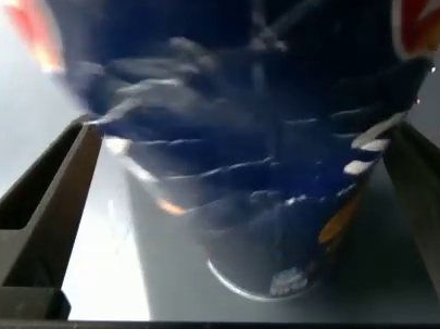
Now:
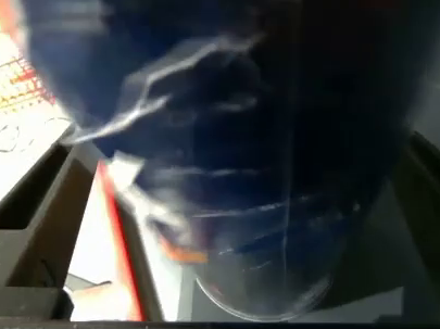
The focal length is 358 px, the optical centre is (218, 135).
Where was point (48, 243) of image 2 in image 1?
on the gripper
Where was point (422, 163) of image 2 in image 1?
on the gripper
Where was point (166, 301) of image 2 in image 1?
out of view
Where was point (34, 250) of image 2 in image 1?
on the gripper
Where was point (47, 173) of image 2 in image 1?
on the gripper
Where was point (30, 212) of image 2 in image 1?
on the gripper
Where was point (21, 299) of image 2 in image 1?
on the gripper
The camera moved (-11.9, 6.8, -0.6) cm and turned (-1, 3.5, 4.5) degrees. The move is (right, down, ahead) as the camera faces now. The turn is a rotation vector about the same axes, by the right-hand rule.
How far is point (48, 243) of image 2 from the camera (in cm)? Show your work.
Match in image 1: it moves with the camera, so can't triangulate
Estimated depth ≈ 8.1 cm
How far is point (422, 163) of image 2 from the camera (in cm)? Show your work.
Match in image 1: it moves with the camera, so can't triangulate
Estimated depth ≈ 9.6 cm
